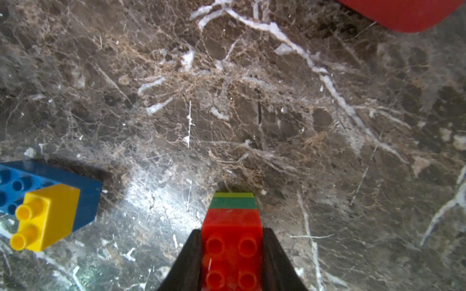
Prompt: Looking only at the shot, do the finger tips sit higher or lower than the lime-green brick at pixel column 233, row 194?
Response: lower

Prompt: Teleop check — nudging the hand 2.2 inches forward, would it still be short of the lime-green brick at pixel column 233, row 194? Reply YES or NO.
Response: NO

